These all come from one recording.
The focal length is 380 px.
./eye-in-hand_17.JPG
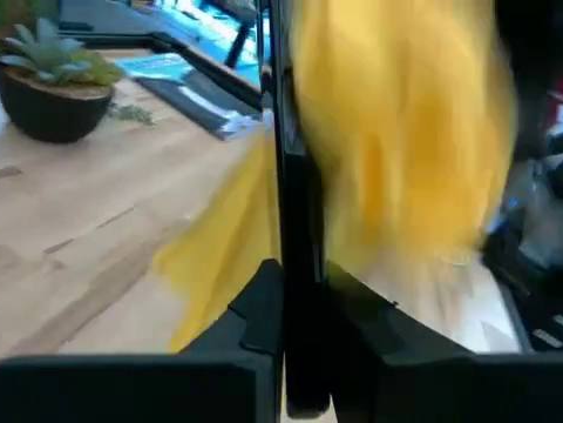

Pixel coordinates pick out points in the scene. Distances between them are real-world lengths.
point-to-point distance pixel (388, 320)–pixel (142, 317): 24.5 centimetres.
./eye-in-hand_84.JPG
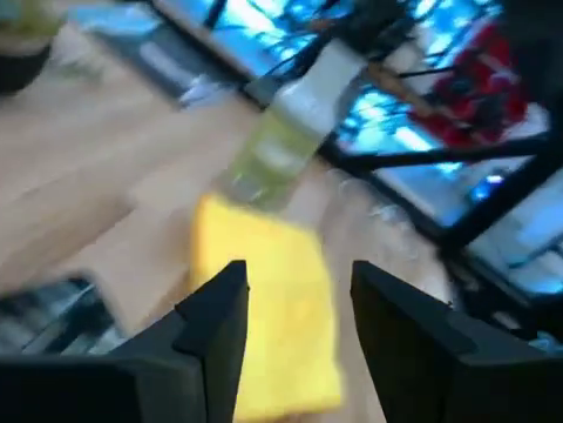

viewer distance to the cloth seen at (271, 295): 34.2 centimetres.
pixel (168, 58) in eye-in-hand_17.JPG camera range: 72.0 centimetres.
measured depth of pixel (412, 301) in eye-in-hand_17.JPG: 48.7 centimetres.
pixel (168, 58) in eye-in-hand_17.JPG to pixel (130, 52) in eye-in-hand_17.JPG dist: 7.9 centimetres.
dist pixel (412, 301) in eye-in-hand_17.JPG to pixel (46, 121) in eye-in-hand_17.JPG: 45.7 centimetres.
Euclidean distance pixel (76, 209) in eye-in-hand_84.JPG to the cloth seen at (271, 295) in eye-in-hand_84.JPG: 18.4 centimetres.
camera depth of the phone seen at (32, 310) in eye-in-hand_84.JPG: 23.9 centimetres.
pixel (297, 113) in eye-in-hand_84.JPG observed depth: 40.3 centimetres.
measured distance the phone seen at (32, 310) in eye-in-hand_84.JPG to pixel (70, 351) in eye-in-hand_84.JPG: 3.7 centimetres.
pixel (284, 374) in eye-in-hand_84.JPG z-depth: 29.1 centimetres.
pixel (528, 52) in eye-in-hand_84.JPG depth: 29.4 centimetres.
